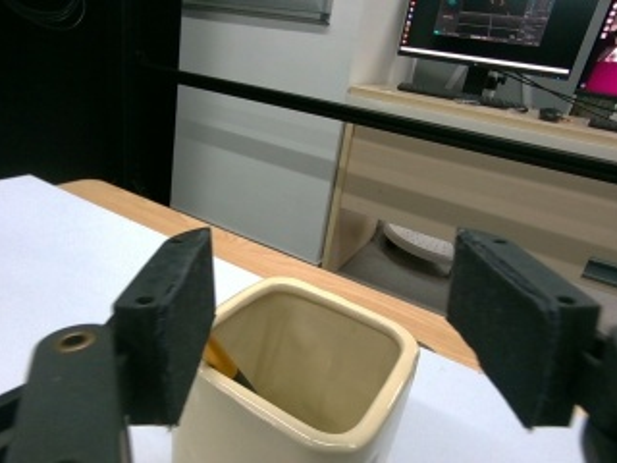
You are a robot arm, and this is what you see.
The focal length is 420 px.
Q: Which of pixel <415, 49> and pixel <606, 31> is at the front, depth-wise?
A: Pixel <606, 31> sits closer.
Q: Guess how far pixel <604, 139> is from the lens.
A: About 104 cm from the camera.
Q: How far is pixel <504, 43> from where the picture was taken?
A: I'd estimate 145 cm.
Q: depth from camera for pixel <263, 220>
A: It's 164 cm away.
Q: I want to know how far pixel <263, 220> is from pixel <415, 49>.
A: It comes to 88 cm.
